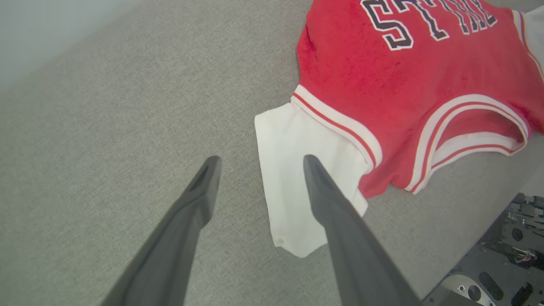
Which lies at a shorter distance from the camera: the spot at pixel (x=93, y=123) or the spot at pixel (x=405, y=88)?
The spot at pixel (x=405, y=88) sits closer.
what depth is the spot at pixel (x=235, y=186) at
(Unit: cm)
Around 20.3 cm.
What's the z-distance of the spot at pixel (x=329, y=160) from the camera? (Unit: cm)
Looks like 20.1 cm.
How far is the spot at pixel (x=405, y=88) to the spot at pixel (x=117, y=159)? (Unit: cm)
That's roughly 29.7 cm.
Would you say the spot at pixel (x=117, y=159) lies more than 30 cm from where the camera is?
nope
